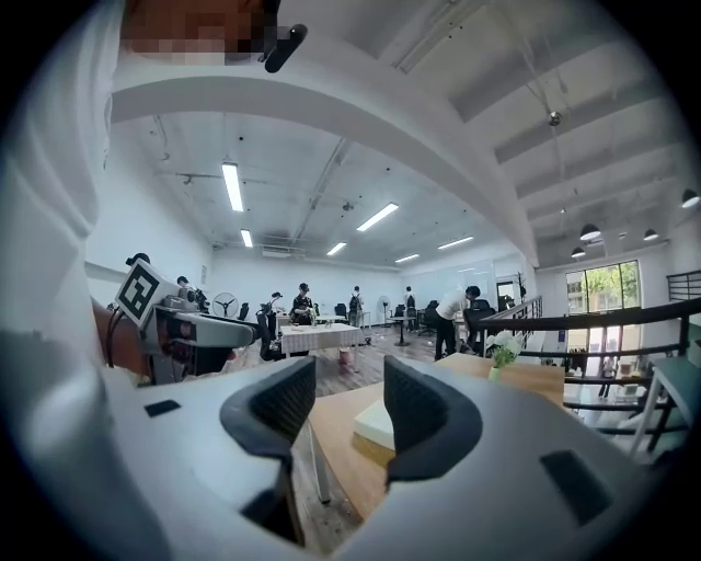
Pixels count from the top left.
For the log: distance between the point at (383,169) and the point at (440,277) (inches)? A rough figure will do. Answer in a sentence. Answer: The segment joining the point at (383,169) and the point at (440,277) has a length of 183 inches.
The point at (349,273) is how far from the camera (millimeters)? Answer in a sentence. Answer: In this image, the depth of the point at (349,273) is roughly 6615 millimeters.
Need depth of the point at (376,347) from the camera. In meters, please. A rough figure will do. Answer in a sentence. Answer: Seen from the camera, the point at (376,347) lies at a depth of 3.89 meters.
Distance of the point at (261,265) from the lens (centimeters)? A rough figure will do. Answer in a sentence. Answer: Looking through the camera, the point at (261,265) is about 544 centimeters away.
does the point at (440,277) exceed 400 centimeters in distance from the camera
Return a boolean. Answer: true
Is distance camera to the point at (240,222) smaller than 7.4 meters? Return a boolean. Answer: true
